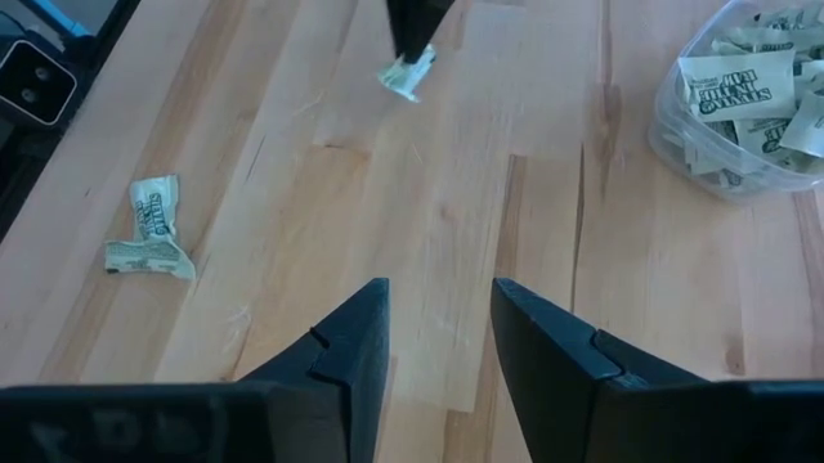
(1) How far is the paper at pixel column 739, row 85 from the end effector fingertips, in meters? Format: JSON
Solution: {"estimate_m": 0.205}
